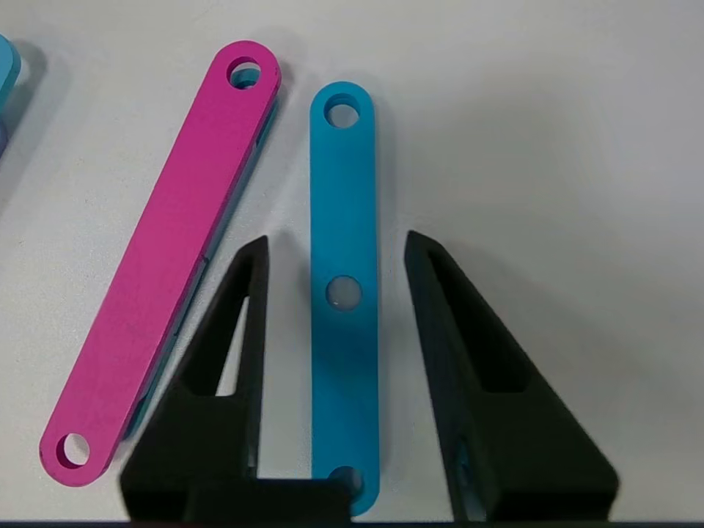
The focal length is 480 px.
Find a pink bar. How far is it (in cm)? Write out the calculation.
Position in the image: (172, 242)
Opposite edges: (66, 486), (263, 45)
Span in pixels = sqrt((263 - 66)**2 + (486 - 45)**2) = 483 px
Physical span ~ 13.0 cm
Depth = focal length * physical span / span in pixels = 480 * 13.0 / 483 = 12.9 cm
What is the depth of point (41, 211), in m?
0.146
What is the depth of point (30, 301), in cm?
14.4
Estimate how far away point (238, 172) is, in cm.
13.0
